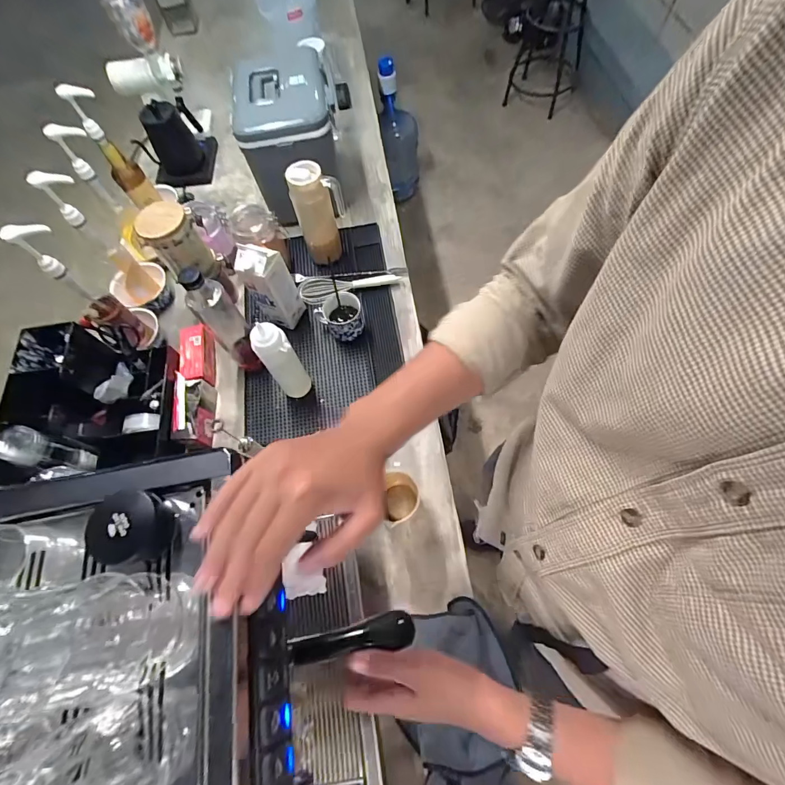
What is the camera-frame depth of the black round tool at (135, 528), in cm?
31.7
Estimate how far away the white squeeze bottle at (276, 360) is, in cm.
81.3
